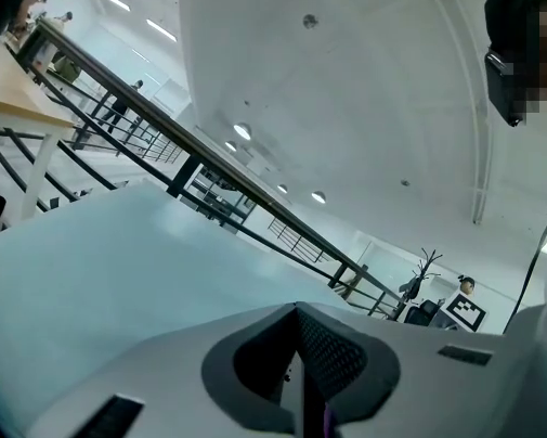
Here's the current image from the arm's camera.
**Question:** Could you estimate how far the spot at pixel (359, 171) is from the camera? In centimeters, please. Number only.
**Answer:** 405.6

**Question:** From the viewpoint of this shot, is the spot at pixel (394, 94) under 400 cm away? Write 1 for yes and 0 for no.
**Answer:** 1

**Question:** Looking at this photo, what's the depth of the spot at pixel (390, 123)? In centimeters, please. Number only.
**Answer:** 224.6

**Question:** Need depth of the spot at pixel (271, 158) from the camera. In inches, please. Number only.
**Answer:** 248.4

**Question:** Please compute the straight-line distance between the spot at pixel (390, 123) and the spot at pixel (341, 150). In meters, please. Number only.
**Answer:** 1.570

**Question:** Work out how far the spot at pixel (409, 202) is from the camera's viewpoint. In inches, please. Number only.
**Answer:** 139.9

